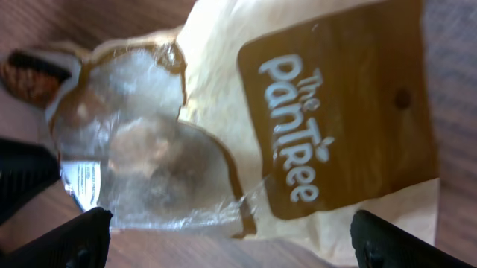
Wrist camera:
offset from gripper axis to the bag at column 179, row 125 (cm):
left: 3, then up: 2
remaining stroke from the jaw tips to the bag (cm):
5
